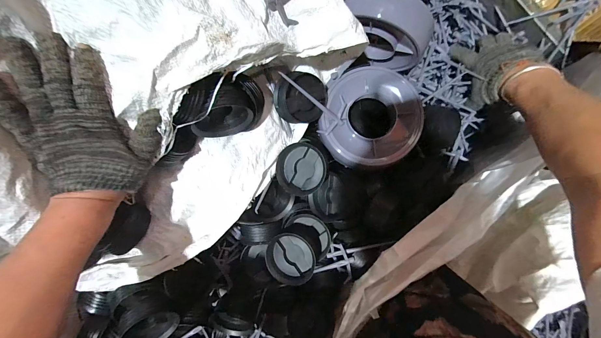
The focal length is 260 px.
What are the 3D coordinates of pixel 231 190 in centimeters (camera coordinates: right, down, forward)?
(-9.2, 2.9, 34.6)

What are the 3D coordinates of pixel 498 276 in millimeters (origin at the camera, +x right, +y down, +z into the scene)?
(305, 166, 397)

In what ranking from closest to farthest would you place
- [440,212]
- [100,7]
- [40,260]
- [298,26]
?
[40,260]
[100,7]
[298,26]
[440,212]

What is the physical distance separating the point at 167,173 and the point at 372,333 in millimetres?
393

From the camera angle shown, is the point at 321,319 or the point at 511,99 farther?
the point at 321,319

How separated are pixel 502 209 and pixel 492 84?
19.2 centimetres

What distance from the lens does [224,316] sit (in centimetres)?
43.3

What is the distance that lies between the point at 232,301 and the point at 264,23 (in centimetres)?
42.5

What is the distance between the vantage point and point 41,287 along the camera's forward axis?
208mm

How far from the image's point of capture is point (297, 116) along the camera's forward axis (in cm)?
37.5

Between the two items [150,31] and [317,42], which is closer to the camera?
[150,31]

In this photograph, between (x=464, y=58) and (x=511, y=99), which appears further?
(x=464, y=58)

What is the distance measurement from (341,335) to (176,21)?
1.474 feet

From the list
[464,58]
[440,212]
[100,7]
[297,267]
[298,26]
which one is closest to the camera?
[100,7]

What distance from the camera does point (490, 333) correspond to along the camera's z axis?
26.6cm

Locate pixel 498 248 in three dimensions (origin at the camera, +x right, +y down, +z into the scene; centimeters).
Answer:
(33.4, 13.4, 43.5)

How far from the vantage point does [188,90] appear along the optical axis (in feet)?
0.870

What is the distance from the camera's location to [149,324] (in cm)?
37.6

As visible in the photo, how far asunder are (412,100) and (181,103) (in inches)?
12.04

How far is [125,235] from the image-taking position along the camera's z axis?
34.5 centimetres

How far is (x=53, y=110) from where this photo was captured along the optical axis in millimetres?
243

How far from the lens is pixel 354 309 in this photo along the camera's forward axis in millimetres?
384

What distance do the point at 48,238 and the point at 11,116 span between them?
117mm
